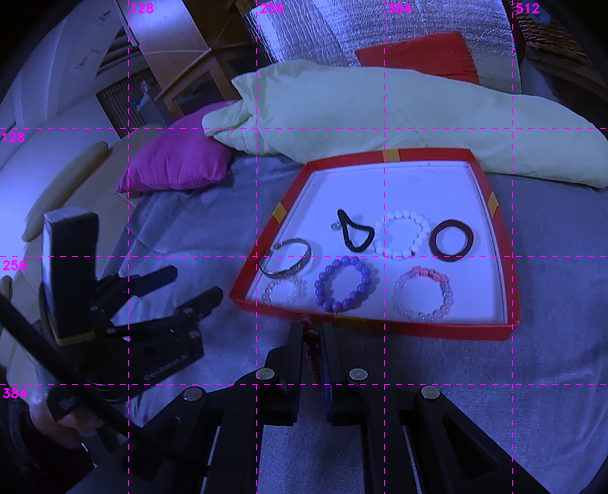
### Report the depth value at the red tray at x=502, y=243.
6.2 inches.

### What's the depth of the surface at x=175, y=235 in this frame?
19.0 inches.

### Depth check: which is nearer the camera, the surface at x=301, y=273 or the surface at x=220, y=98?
The surface at x=301, y=273.

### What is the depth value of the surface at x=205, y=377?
8.3 inches.

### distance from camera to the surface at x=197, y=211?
20.5 inches.

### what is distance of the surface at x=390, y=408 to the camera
2.4 inches.

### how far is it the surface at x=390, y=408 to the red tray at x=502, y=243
7.4 inches.

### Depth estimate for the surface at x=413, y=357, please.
6.1 inches.

